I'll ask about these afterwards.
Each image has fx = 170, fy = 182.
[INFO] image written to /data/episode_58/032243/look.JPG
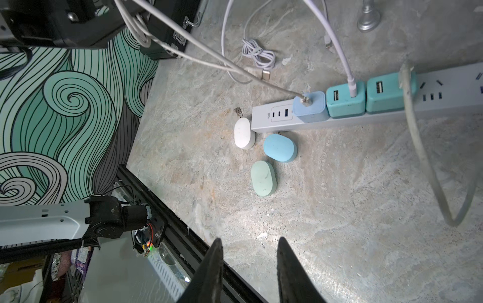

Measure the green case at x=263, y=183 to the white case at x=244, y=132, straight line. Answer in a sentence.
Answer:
Between the green case at x=263, y=183 and the white case at x=244, y=132, the distance is 4.0 inches.
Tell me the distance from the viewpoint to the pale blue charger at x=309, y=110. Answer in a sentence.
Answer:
The pale blue charger at x=309, y=110 is at a depth of 8.8 inches.
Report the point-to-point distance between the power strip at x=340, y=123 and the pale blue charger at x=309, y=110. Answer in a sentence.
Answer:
The power strip at x=340, y=123 and the pale blue charger at x=309, y=110 sit about 2.6 inches from each other.
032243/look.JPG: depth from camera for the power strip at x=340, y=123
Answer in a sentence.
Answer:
The depth of the power strip at x=340, y=123 is 10.0 inches.
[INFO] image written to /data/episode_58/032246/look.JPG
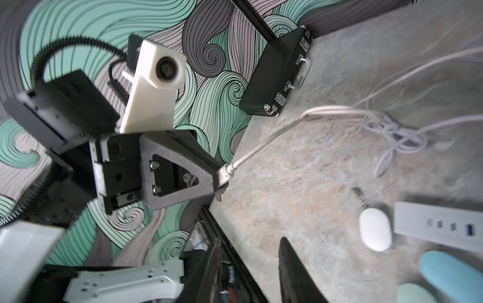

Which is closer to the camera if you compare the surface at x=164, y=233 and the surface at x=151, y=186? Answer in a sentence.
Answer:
Of the two, the surface at x=164, y=233 and the surface at x=151, y=186, the one nearest the camera is the surface at x=151, y=186.
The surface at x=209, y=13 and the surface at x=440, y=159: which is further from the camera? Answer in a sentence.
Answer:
Checking the surface at x=209, y=13 against the surface at x=440, y=159, the farther from the camera turns out to be the surface at x=209, y=13.
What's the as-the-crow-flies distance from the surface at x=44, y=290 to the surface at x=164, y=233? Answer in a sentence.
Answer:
From the surface at x=44, y=290 to the surface at x=164, y=233 it is 16.8 inches.
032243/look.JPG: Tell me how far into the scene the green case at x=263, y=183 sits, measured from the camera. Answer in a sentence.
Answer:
The green case at x=263, y=183 sits 11.6 inches from the camera.
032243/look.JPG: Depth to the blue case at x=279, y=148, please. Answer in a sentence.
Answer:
The camera sees the blue case at x=279, y=148 at a depth of 11.3 inches.
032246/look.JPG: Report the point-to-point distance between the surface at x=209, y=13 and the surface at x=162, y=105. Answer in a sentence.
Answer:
The surface at x=162, y=105 lies at a distance from the surface at x=209, y=13 of about 23.2 inches.
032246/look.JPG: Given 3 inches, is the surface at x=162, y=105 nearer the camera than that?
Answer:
Nope.
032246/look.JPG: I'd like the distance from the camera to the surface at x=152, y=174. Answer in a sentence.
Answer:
Seen from the camera, the surface at x=152, y=174 lies at a depth of 5.8 inches.
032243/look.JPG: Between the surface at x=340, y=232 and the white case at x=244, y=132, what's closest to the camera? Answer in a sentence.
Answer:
Comparing how far the surface at x=340, y=232 and the white case at x=244, y=132 are from the camera, the nearer is the surface at x=340, y=232.
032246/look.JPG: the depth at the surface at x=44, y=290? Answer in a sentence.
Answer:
From where the picture was taken, the surface at x=44, y=290 is about 11.2 inches away.
